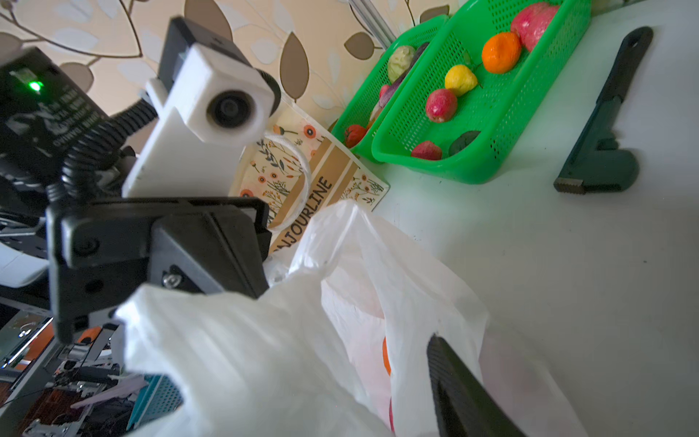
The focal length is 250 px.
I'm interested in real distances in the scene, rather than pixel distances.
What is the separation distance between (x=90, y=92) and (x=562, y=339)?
0.89m

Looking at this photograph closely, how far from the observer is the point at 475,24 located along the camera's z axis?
1.647 ft

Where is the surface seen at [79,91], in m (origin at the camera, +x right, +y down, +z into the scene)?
(-0.160, -0.064, 0.140)

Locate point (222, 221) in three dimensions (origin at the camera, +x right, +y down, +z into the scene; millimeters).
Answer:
(-73, 5, 130)

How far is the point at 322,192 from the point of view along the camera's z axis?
0.52m

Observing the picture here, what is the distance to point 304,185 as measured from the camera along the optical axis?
19.68 inches

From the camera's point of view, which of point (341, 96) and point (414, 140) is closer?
point (414, 140)

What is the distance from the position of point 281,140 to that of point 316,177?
0.10 m

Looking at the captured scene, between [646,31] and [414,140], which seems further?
[414,140]

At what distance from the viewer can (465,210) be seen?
378 millimetres

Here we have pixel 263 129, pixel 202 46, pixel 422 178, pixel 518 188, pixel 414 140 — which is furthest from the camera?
pixel 414 140

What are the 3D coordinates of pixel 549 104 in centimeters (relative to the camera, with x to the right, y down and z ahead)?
(28.0, -14.8, 36.0)

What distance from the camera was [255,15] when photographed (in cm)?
61.2

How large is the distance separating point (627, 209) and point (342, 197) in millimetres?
430

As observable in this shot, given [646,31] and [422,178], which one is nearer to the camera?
[646,31]

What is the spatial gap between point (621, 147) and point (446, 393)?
0.35m

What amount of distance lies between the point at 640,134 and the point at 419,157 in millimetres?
262

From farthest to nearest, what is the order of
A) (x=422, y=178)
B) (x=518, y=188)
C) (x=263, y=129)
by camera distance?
(x=422, y=178) → (x=518, y=188) → (x=263, y=129)

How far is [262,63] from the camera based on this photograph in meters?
0.64

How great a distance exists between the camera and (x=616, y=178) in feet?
0.80

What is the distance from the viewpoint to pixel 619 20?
342 millimetres

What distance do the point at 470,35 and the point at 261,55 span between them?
0.50m

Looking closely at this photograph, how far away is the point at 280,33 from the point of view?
2.110 feet
